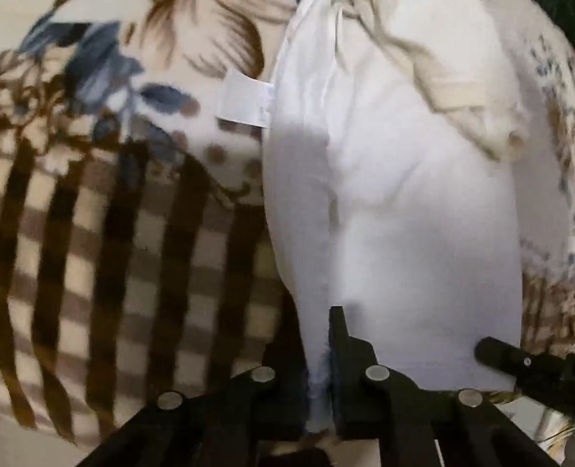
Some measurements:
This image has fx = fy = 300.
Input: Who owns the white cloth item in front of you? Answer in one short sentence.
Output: I can't tell who owns it from the photo.
Input: What distance is there between the floral-and-checked blanket near (68, 207) and the white garment near (411, 222)? I need it in m. No need to be exact.
Output: Around 0.19 m.
Input: Give the 3D distance separating the spot at (535, 50) and the spot at (555, 221). I need it in m. No need to be exact.
Output: Around 0.30 m.
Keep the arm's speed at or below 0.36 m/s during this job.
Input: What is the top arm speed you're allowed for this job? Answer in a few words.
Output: 0.36 m/s
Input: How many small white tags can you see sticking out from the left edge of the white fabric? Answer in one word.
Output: One
Input: From the camera's point of view, how much farther is the spot at (435, 31) than the spot at (321, 242)? I need it in m. No need to be exact.
Output: Around 0.04 m.
Input: When you look at this photo, can you tell me which of the two, the white garment near (411, 222) or the floral-and-checked blanket near (68, 207), is positioned farther away from the camera that took it?
Output: The white garment.
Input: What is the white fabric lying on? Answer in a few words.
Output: A patterned floral and checked fabric
